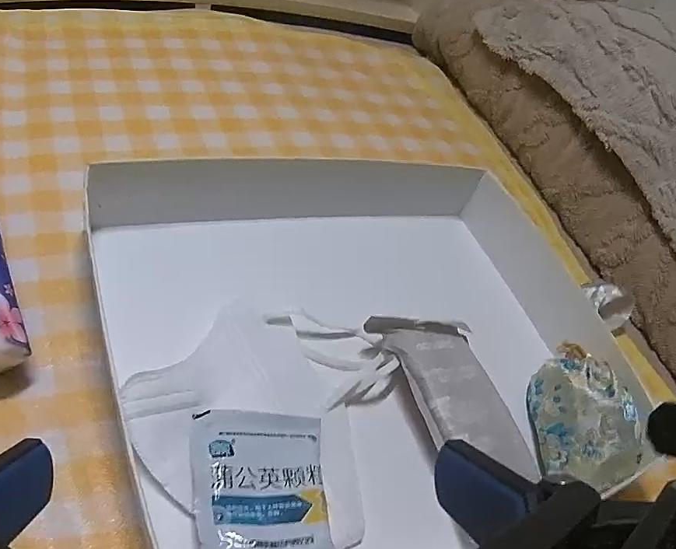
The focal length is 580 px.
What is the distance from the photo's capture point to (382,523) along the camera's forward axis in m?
0.272

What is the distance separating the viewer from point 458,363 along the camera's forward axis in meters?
0.338

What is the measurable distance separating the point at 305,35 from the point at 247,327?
0.433 metres

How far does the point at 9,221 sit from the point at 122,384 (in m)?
0.151

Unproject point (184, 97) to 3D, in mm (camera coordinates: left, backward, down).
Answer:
(127, -471, -154)

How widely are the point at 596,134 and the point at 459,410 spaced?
0.348 metres

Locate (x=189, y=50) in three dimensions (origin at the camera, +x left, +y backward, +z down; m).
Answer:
(0.139, -0.526, -0.222)

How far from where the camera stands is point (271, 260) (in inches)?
14.73

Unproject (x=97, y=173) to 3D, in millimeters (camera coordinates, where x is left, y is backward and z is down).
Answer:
(140, -318, -62)

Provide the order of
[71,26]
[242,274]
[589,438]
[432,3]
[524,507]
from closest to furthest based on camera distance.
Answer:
[524,507] → [589,438] → [242,274] → [71,26] → [432,3]

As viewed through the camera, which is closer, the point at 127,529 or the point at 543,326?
the point at 127,529

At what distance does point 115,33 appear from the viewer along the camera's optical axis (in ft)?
1.667

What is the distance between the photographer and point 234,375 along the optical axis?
29.8 centimetres

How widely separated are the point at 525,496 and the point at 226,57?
52.6 centimetres

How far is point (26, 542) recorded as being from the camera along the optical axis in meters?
0.206

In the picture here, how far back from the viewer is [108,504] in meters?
0.234

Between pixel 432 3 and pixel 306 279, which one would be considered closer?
pixel 306 279

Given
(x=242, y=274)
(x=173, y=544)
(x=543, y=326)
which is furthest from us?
(x=543, y=326)

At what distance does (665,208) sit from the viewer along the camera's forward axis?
0.478m

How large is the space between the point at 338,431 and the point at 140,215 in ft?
0.595

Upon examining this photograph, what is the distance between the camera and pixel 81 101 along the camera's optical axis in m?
0.424

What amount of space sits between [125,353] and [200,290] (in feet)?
0.213
